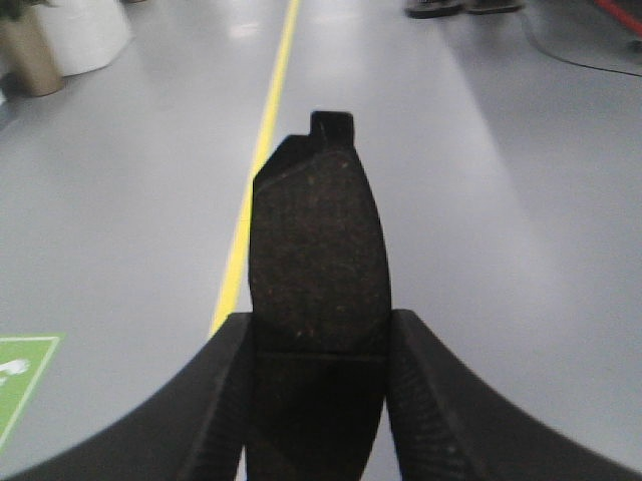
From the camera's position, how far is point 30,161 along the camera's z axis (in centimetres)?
241.4

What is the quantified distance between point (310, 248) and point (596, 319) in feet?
4.75

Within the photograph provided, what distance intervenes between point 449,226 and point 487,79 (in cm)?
125.3

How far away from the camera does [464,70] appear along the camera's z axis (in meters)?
2.71

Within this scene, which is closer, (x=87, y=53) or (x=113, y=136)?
(x=113, y=136)

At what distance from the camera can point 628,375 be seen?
120.0 centimetres

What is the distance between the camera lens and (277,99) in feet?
8.72

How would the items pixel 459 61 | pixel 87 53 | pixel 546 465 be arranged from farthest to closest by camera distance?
pixel 87 53 > pixel 459 61 > pixel 546 465

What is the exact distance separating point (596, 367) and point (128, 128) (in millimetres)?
2314

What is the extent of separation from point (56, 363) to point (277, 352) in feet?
5.03

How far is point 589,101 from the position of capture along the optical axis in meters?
2.30

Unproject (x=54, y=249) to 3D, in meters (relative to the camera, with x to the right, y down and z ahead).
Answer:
(-0.982, 0.088, 1.843)

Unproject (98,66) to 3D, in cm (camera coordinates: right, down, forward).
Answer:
(-146.5, -105.4, 329.5)

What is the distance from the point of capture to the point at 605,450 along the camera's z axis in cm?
104.8

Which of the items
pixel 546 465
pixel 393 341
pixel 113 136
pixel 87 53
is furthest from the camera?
pixel 87 53

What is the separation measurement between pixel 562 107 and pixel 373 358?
98.09 inches

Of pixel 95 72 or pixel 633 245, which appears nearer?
pixel 633 245

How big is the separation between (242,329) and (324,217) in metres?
0.03

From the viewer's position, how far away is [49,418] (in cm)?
127.7

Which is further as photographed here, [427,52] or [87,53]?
[87,53]

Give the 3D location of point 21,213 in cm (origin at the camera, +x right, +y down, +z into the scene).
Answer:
(-123.6, -4.7, 206.3)

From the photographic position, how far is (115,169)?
2.25m

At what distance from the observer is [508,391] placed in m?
1.19
